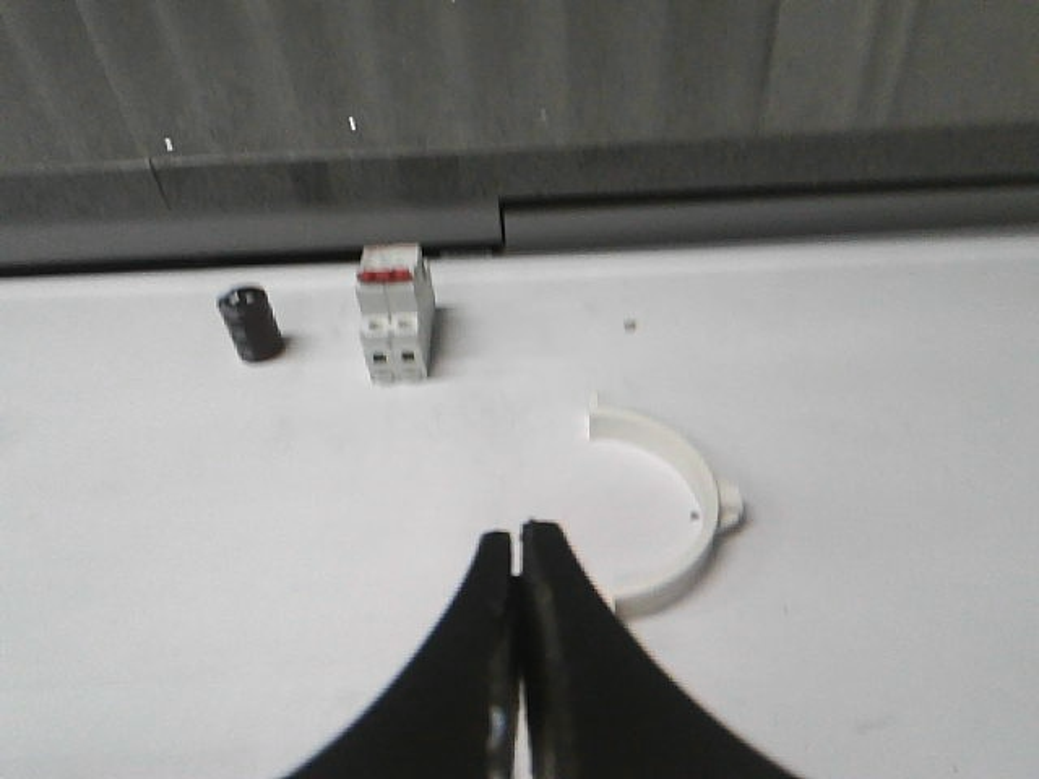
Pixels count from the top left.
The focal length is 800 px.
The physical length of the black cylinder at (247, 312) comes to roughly 1.9 inches.
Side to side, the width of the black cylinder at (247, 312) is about 1.1 inches.
